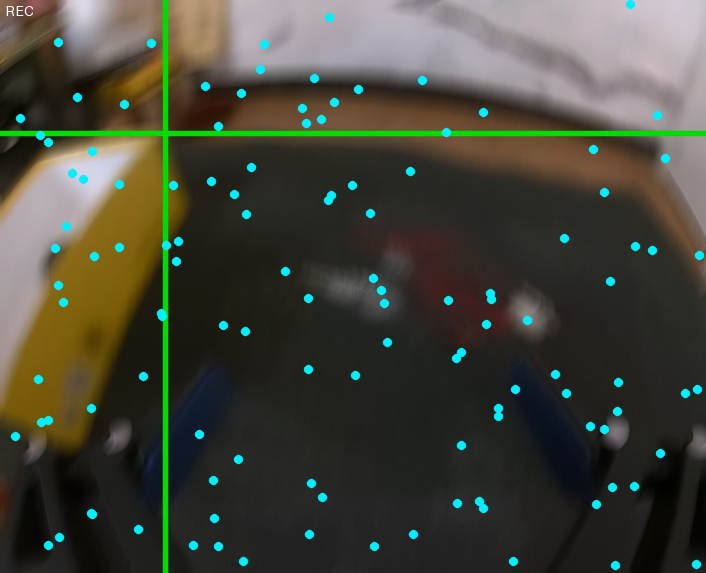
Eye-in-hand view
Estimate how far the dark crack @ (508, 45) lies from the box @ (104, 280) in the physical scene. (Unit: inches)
61.1

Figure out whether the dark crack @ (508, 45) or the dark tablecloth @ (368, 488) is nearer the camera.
dark tablecloth

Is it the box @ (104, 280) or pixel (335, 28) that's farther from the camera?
pixel (335, 28)

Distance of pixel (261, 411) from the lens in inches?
9.9

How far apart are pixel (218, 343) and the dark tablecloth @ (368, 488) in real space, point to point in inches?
6.7

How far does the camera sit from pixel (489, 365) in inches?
10.4

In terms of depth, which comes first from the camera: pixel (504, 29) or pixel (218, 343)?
pixel (218, 343)

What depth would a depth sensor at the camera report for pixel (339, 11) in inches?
43.5

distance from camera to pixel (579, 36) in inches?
36.0

